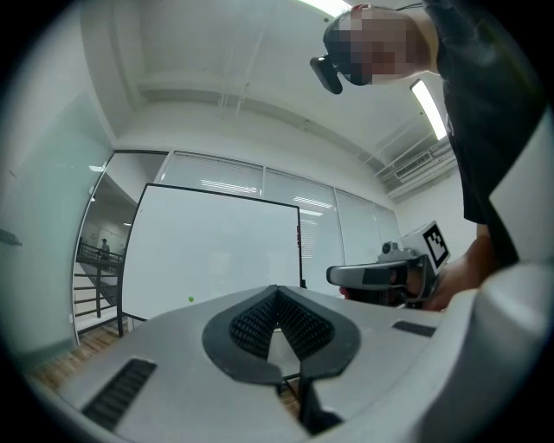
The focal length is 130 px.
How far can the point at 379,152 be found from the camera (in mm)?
2178

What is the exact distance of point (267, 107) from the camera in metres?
1.785

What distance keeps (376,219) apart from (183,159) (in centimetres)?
320.8

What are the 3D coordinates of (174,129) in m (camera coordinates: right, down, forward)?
(-1.358, -1.221, 1.246)

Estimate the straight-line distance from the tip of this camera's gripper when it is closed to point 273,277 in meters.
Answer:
0.800

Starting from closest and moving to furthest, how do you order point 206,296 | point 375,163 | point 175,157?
1. point 206,296
2. point 175,157
3. point 375,163

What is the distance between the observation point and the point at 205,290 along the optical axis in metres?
0.676

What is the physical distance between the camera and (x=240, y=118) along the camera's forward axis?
1703mm

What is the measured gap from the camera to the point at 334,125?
6.130ft

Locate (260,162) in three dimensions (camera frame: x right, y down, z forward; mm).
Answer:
(-202, -749, 1560)

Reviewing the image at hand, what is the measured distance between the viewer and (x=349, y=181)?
7.161 feet

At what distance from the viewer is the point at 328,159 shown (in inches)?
84.62

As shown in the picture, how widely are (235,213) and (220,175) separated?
2.338 feet

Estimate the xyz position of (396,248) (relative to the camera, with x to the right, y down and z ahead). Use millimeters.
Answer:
(199, 46, 171)

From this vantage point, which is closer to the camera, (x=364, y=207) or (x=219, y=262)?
(x=219, y=262)

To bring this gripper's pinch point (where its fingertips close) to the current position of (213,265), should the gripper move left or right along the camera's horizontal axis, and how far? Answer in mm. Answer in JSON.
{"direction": "left", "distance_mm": 401}

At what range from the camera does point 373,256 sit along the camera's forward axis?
185.3cm

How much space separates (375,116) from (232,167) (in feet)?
8.333

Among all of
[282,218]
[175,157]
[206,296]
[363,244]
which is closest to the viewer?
[206,296]

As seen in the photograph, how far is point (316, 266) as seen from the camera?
4.529 feet

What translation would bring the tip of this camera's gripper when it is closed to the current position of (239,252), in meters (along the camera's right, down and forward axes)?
(-0.253, 0.149, 0.709)

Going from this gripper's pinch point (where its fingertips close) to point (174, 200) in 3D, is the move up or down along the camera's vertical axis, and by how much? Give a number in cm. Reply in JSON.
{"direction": "up", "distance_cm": 19.8}

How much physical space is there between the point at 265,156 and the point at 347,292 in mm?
1767

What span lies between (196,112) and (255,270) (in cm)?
236.6

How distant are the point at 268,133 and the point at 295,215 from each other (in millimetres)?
1541

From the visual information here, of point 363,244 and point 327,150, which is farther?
point 327,150

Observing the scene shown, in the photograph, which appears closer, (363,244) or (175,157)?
(175,157)
